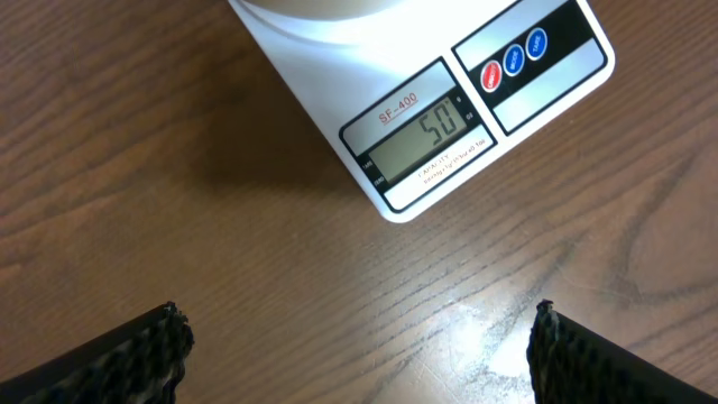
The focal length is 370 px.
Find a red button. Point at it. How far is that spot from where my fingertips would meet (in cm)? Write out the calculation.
Where the fingertips would meet: pixel (358, 331), depth ≈ 9.5 cm
Red button: pixel (491, 73), depth ≈ 19.1 cm
Ahead = object depth − fingertip depth = 19.1 − 9.5 = 9.6 cm
Right of the fingertips ≈ 7.0 cm
Down from the fingertips ≈ -10.2 cm
Straight-line distance = √(ahead² + right² + down²) = √(9.6² + 7.0² + (-10.2)²) = 15.7 cm
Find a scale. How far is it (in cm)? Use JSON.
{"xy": [430, 80], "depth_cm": 19.0}
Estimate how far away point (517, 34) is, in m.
0.189
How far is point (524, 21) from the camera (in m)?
0.188
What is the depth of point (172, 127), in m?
0.215
